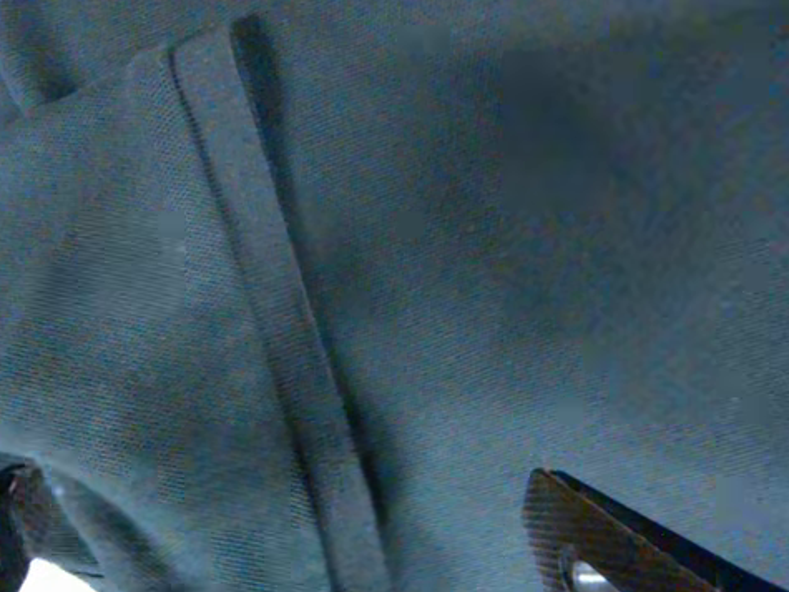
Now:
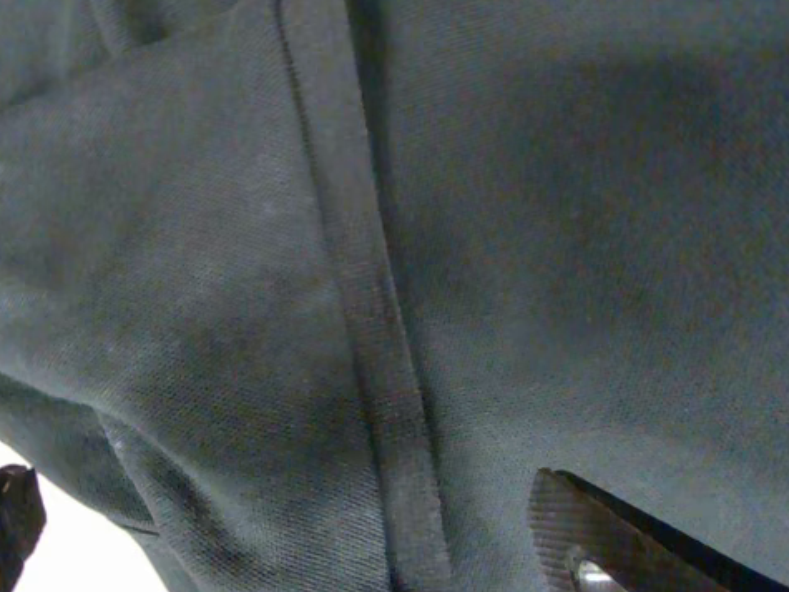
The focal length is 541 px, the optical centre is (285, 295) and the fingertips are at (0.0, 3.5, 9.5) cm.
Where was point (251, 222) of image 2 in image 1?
[166, 262]
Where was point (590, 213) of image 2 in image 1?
[485, 225]
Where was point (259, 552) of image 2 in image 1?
[202, 584]
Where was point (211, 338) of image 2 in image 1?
[136, 378]
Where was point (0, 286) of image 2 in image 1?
out of view
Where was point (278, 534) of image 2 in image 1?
[217, 564]
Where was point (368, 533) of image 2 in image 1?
[307, 554]
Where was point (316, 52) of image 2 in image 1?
[211, 97]
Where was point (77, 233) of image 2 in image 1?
[0, 287]
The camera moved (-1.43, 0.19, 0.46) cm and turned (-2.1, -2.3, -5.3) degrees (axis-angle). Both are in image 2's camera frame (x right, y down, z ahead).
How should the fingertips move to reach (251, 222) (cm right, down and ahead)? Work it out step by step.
In image 1: (166, 262)
Lens distortion: small
Corrected for the turn = (166, 262) rotated by (2.1, 2.3, 5.3) degrees = (193, 233)
Shift in x = 193 − 251 = -58 px
Pixels from centre = 193 − 285 = -92 px
Depth = (focal length × move right − pixels from centre × move ahead) / shift = (541 × (-1.43) − (-92) × 0.46) / (-58) = (-773.63 − (-42.32)) / (-58) = -731.31 / (-58) = 12.6 cm
Right of the camera = (x − centre x) × depth / focal length = (251 − 285) × 12.6 / 541 = -0.8 cm
Down from the camera = (y − centre y) × depth / focal length = (222 − 295) × 12.6 / 541 = -1.7 cm
From the fingertips = (right, down, depth) − fingertips = (-0.8, -1.7, 12.6) − (0.0, 3.5, 9.5) = (-0.8, -5.2, 3.1) cm
Between the fingers? no
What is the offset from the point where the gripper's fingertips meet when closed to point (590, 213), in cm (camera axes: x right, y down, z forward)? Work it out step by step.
In image 1: (485, 225)
Lens distortion: small
Corrected for the turn = (485, 225) rotated by (2.1, 2.3, 5.3) degrees = (518, 224)
Shift in x = 518 − 590 = -72 px
Pixels from centre = 518 − 285 = 233 px
Depth = (focal length × move right − pixels from centre × move ahead) / shift = (541 × (-1.43) − 233 × 0.46) / (-72) = (-773.63 − 107.18) / (-72) = -880.81 / (-72) = 12.2 cm
Right of the camera = (x − centre x) × depth / focal length = (590 − 285) × 12.2 / 541 = 6.9 cm
Down from the camera = (y − centre y) × depth / focal length = (213 − 295) × 12.2 / 541 = -1.8 cm
From the fingertips = (right, down, depth) − fingertips = (6.9, -1.8, 12.2) − (0.0, 3.5, 9.5) = (6.9, -5.3, 2.7) cm
Between the fingers? no
